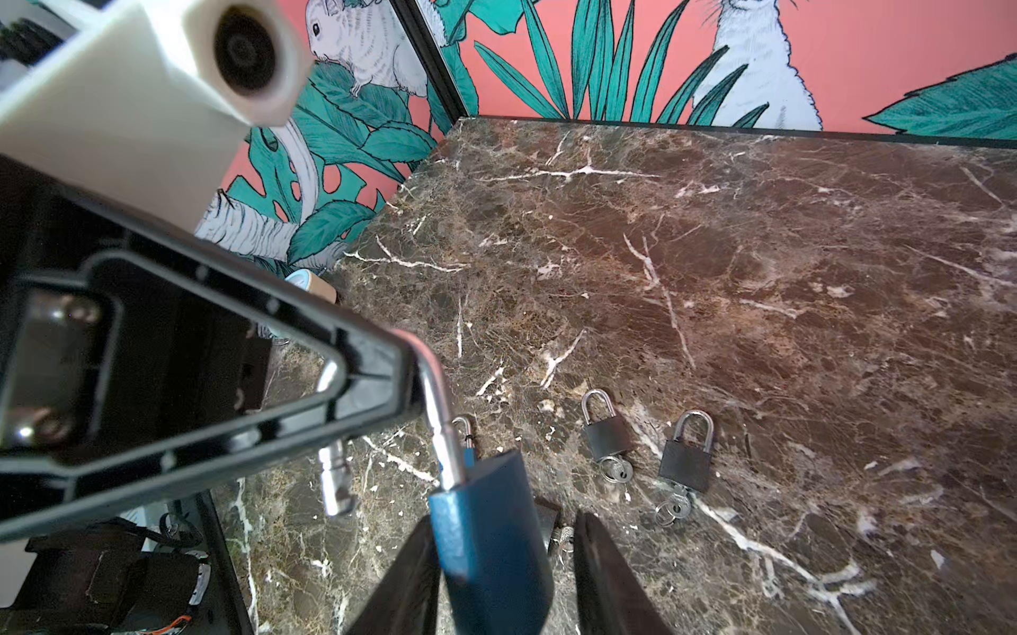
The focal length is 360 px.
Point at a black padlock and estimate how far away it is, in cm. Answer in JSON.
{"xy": [686, 461], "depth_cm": 26.5}
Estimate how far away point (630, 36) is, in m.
0.450
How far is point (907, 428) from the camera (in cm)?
23.5
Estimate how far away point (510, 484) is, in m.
0.082
